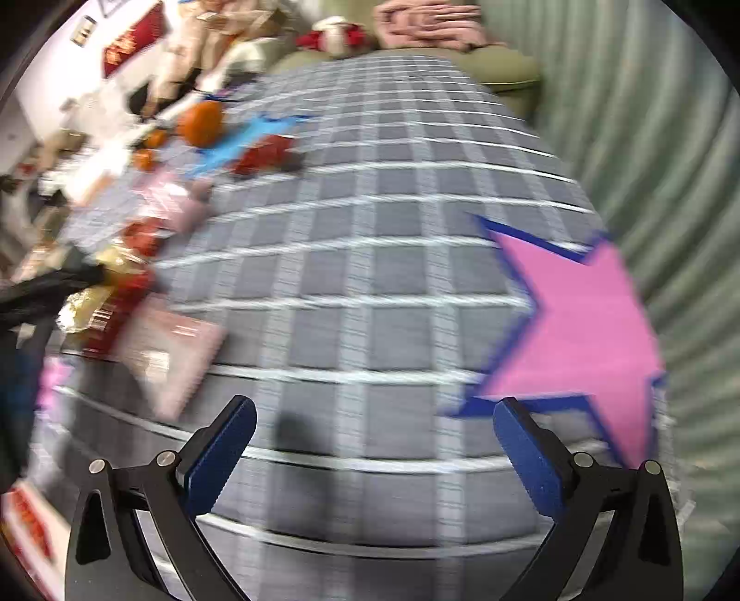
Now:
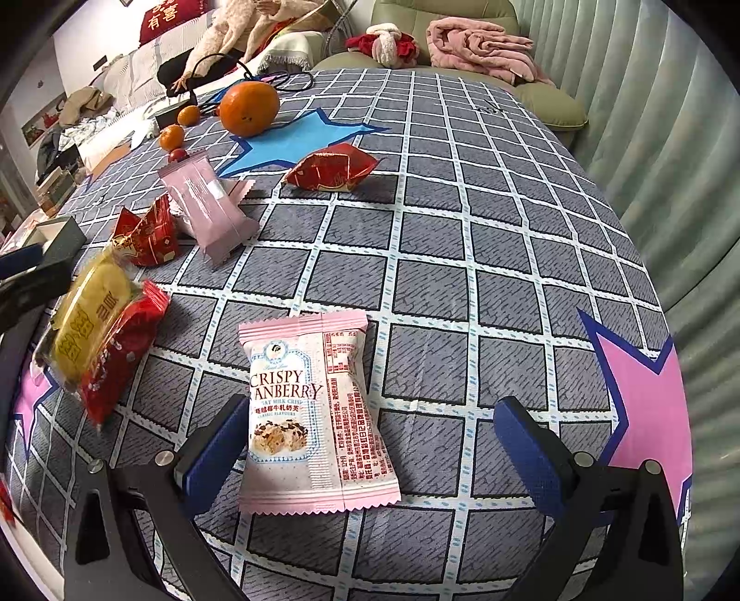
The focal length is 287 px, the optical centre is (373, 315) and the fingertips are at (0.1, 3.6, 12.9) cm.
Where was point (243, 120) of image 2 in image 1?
[198, 135]
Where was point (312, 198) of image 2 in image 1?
[254, 181]
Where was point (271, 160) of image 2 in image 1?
[225, 160]
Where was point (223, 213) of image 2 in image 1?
[192, 206]
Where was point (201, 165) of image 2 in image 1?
[171, 176]
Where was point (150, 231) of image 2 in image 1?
[137, 233]
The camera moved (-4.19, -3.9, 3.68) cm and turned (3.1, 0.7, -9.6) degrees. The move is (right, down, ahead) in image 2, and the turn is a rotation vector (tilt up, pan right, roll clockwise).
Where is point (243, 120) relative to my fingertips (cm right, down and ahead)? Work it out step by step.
Match in image 1: (198, 135)
Lens distortion: too large to triangulate
Estimated depth ≈ 20.5 cm
Right of the camera ≈ -12.3 cm
Down from the camera ≈ -18.6 cm
From the fingertips = (right, down, depth) - fingertips = (-12.3, -18.6, 20.5) - (0.1, 3.6, 12.9) = (-12.4, -22.2, 7.6) cm
Is that point where the fingertips would close? no
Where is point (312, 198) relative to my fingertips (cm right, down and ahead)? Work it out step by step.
Match in image 1: (254, 181)
Lens distortion: too large to triangulate
Estimated depth ≈ 17.4 cm
Right of the camera ≈ -4.0 cm
Down from the camera ≈ -7.7 cm
From the fingertips = (right, down, depth) - fingertips = (-4.0, -7.7, 17.4) - (0.1, 3.6, 12.9) = (-4.1, -11.3, 4.5) cm
Is that point where the fingertips would close? no
